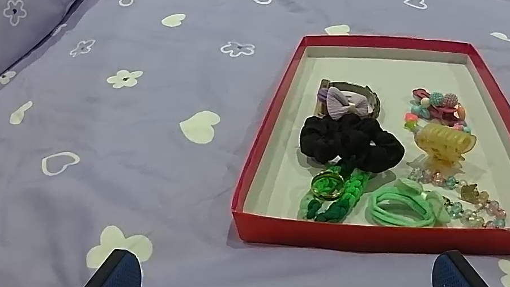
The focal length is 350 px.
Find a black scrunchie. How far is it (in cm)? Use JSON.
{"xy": [357, 140], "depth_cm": 24.3}
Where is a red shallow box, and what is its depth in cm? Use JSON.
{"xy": [275, 176], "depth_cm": 26.6}
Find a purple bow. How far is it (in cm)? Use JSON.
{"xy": [338, 101], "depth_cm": 29.6}
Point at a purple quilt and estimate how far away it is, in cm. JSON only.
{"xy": [83, 4], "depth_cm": 54.4}
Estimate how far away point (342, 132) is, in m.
0.253
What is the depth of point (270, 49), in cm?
41.9
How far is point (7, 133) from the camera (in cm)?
30.2
